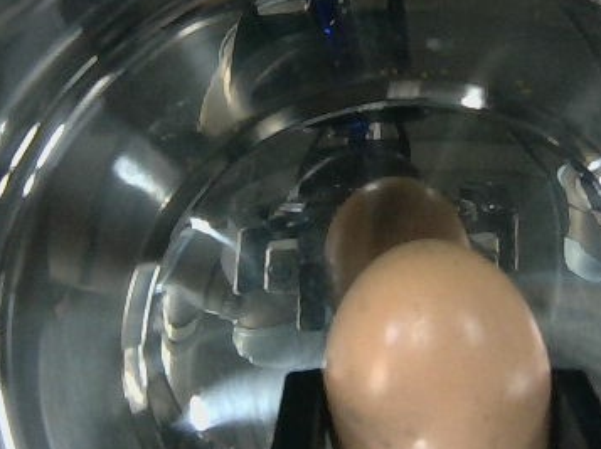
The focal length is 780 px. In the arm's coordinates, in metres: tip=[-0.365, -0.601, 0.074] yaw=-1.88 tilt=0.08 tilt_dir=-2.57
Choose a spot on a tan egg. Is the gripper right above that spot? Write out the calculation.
Tan egg: pixel (435, 352)
Where the gripper would land: (435, 416)
Gap right in the image ≈ -0.003 m
Gap up in the image ≈ 0.023 m
Image right, in the arm's axes = (cos(yaw), sin(yaw)) = (cos(-1.88), sin(-1.88)) = (-0.304, -0.953)
Image up, in the arm's axes = (-sin(yaw), cos(yaw)) = (0.953, -0.304)
Move = gap right * image right + gap up * image up = -0.003 * (-0.304, -0.953) + 0.023 * (0.953, -0.304) = (0.023, -0.004) m
Target = tip + move = (-0.365, -0.601) + (0.023, -0.004) = (-0.342, -0.605) m
Distance to move = sqrt(0.023^2 + (-0.004)^2) = 0.023 m
Lined up (within 0.02 m)? 0.023 >= 0.02, so no
